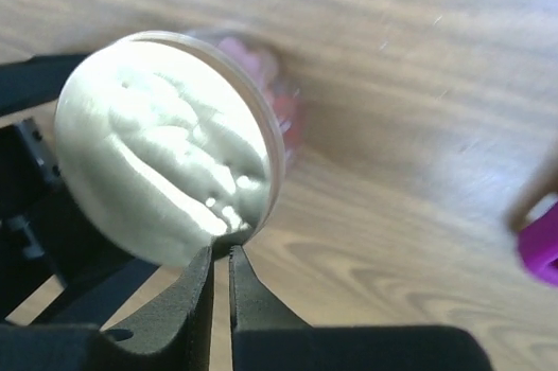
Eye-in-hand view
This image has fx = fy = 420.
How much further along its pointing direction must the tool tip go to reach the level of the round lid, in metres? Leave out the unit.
0.019
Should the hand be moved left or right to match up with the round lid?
left
